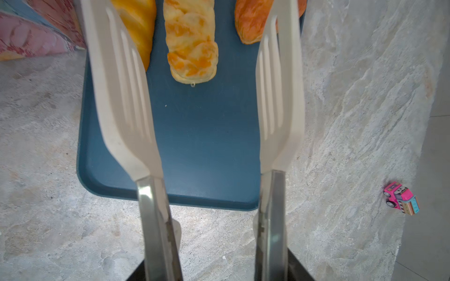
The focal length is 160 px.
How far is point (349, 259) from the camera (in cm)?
31.5
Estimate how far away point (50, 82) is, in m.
0.195
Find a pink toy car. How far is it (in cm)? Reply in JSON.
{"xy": [400, 200], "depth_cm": 29.1}
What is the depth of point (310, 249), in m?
0.294
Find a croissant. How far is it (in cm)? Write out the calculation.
Pixel: (193, 56)
Edge pixels: (166, 42), (214, 38)
Apparent size = √((214 - 166)² + (42 - 38)²) = 48 px
Physical size ≈ 5.5 cm
Distance from the camera = focal length × physical size / apparent size = 160 × 5.5 / 48 = 18.3 cm
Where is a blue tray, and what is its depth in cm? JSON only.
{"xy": [205, 117], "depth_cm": 22.8}
